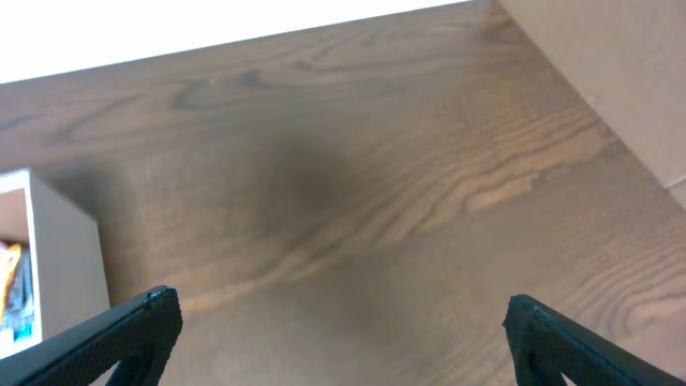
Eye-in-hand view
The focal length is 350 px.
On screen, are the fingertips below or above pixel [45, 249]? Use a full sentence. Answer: In the 2D image, the fingertips are below pixel [45, 249].
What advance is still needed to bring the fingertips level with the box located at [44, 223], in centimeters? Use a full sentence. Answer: Moving straight along its axis, the tool tip reaches the level of the box located at [44, 223] after 15.1 centimeters.
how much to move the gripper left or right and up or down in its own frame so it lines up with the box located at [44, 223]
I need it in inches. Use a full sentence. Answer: To line the gripper up with the box located at [44, 223] in its own frame, it should move 8.8 inches to the left and 2.3 inches down.
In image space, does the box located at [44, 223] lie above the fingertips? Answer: Yes.
